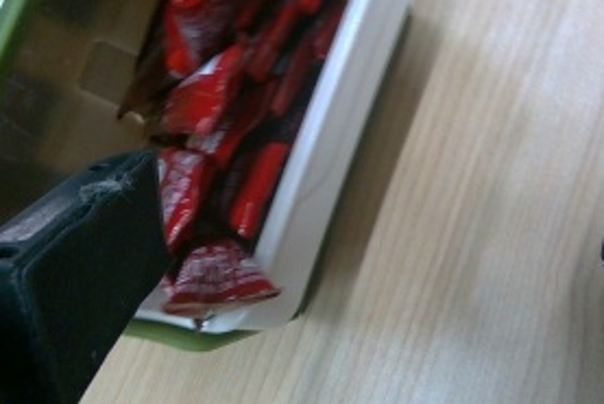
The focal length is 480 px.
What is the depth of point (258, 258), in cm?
12.8
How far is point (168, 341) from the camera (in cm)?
12.9
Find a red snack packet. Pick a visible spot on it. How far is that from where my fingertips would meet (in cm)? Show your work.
Where the fingertips would meet: at (380, 186), depth ≈ 11.4 cm
Red snack packet: at (219, 284), depth ≈ 12.3 cm
Ahead = object depth − fingertip depth = 12.3 − 11.4 = 0.9 cm
Right of the fingertips ≈ -4.1 cm
Down from the fingertips ≈ 2.6 cm
Distance = √(ahead² + right² + down²) = √(0.9² + (-4.1)² + 2.6²) = 4.9 cm
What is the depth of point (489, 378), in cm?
14.4
